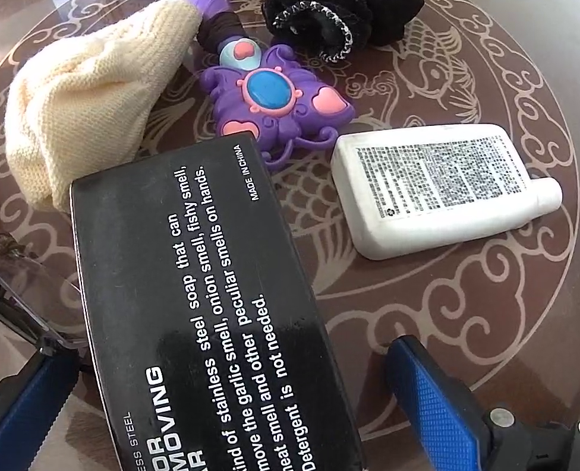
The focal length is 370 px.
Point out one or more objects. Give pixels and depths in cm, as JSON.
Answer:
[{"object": "white rectangular plastic bottle", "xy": [441, 185], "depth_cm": 12.8}]

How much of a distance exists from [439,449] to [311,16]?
6.25 inches

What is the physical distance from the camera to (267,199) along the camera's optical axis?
0.097 meters

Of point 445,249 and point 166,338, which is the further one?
point 445,249

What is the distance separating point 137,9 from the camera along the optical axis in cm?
18.1

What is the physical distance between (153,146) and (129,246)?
6.8 cm

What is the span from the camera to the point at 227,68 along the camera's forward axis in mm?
135

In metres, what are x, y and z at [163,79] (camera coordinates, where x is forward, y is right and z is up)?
(0.124, -0.047, 0.060)

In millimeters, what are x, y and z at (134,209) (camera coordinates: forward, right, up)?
(93, -42, 7)

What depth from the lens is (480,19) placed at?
210 millimetres

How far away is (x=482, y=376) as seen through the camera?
0.118 metres

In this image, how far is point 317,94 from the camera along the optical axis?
0.132 meters

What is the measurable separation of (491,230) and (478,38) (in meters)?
0.154

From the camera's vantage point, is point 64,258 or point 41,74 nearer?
point 41,74

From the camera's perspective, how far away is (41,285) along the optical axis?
0.375ft

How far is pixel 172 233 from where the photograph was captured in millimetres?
91

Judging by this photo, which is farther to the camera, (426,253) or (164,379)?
(426,253)

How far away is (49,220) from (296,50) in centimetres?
13.3
